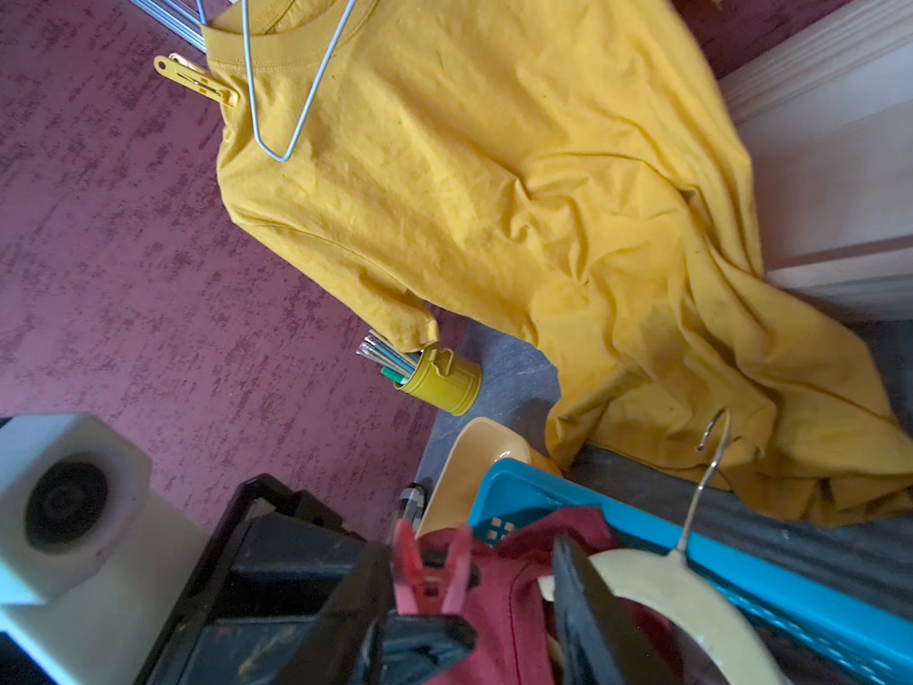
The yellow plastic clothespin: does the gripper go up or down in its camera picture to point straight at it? Up.
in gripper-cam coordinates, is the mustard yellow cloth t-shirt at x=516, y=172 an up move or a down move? Up.
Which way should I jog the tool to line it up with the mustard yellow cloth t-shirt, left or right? Right.
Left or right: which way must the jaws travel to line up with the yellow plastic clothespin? Left.
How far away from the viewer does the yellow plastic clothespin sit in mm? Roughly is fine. About 302mm.
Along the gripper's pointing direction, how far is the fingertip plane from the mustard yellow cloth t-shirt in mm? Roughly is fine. About 352mm.
